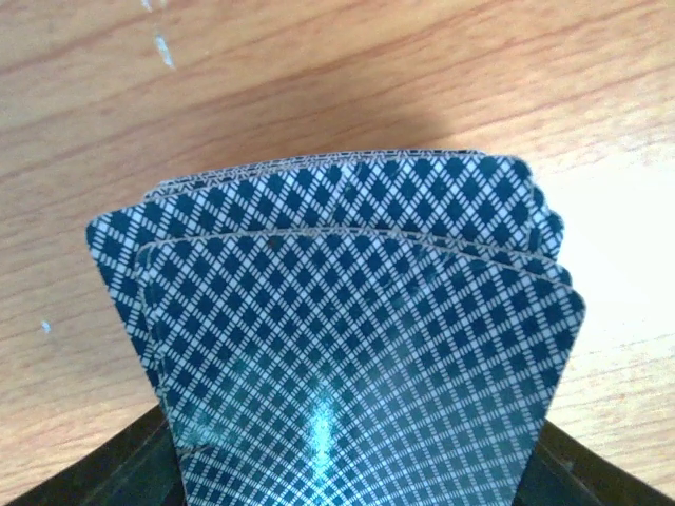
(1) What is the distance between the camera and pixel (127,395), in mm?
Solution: Roughly 101 millimeters.
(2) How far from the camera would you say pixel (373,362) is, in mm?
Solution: The depth is 61 millimeters.
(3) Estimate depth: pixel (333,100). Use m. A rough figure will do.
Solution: Roughly 0.07 meters from the viewpoint.
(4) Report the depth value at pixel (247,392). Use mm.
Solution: Its depth is about 63 millimeters.
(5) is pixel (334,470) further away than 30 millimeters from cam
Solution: yes
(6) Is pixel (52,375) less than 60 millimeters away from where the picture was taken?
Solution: no
